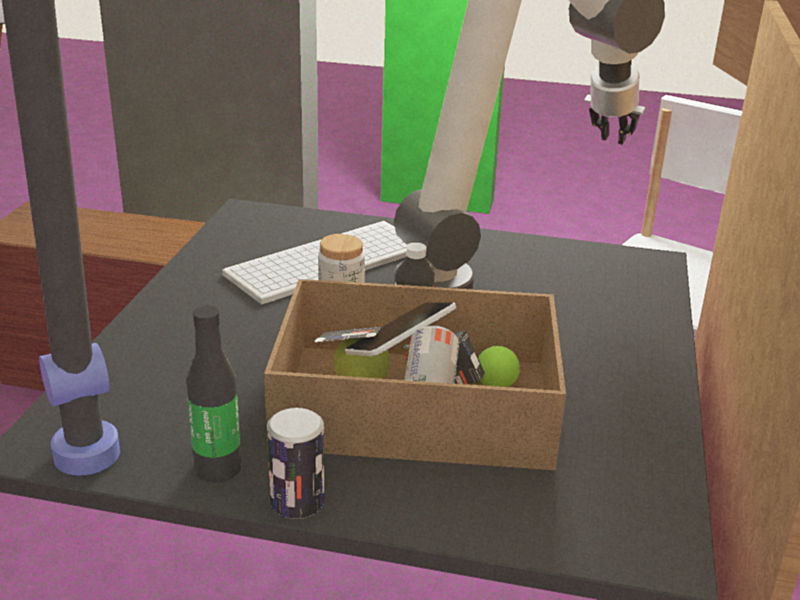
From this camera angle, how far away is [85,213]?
2.721m

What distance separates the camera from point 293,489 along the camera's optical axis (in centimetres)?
115.2

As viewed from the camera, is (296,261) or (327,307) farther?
(296,261)

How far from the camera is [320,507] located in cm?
118.9

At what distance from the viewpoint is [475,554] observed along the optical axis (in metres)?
1.136

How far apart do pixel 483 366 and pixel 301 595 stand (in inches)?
37.89

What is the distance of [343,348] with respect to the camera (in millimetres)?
1386

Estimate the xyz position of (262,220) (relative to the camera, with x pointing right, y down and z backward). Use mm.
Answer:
(-272, -157, -1931)

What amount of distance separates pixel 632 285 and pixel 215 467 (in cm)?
85.7

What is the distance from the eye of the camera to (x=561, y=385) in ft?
4.050

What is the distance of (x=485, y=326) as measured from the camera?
147.2 cm

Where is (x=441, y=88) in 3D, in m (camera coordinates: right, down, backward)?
(0.158, -0.807, -3.731)

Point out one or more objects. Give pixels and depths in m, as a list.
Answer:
- phone (400,328): 1.352 m
- can (296,463): 1.133 m

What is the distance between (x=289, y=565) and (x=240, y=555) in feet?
0.385

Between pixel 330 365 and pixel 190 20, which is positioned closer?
pixel 330 365

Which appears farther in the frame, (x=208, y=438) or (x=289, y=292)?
(x=289, y=292)

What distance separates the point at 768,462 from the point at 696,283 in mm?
1368

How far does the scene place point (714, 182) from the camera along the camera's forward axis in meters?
2.530
